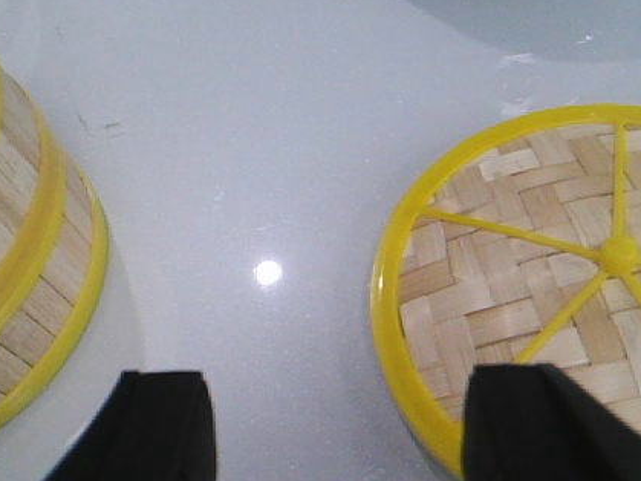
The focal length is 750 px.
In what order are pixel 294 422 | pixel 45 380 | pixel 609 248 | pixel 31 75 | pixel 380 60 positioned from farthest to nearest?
1. pixel 31 75
2. pixel 380 60
3. pixel 45 380
4. pixel 294 422
5. pixel 609 248

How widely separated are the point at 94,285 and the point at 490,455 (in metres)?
0.346

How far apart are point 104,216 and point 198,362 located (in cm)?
11.3

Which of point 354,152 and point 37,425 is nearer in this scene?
point 37,425

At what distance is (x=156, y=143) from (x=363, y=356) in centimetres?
19.5

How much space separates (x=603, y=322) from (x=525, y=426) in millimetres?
245

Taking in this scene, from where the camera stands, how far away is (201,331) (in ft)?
1.295

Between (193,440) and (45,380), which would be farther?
(45,380)

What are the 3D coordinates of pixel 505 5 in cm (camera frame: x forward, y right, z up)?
(47.9, 11.8, 15.0)

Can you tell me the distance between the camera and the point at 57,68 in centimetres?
52.1

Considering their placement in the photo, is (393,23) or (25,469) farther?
(393,23)

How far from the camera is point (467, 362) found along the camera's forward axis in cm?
33.4

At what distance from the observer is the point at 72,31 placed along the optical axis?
53.9cm

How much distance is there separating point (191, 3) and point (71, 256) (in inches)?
9.12

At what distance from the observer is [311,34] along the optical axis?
49.6cm

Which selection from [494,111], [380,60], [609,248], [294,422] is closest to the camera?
[609,248]

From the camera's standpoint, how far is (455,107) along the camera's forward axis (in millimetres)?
444

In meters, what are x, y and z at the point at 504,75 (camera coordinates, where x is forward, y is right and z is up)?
(0.450, 0.110, 0.099)

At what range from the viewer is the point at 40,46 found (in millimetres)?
536

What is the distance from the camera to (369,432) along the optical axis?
1.156 feet

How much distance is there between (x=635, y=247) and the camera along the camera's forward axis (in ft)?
1.080

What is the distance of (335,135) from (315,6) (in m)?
0.115

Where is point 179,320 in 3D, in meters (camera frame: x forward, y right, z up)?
(0.400, -0.075, -0.042)
